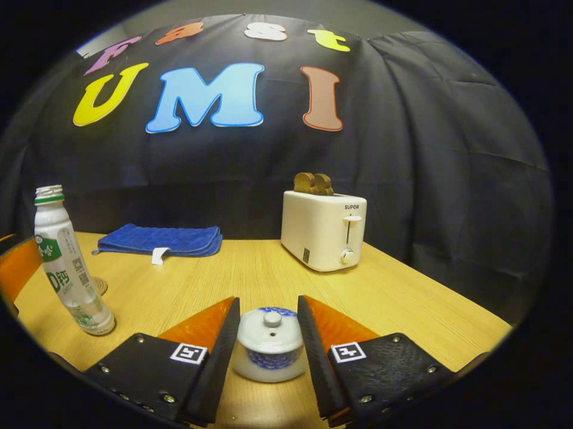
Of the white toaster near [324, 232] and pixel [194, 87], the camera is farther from pixel [194, 87].
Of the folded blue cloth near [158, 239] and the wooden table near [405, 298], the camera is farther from the folded blue cloth.
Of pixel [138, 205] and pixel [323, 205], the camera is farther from pixel [138, 205].
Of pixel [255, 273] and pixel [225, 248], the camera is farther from pixel [225, 248].
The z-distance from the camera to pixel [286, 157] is 54.7 cm.
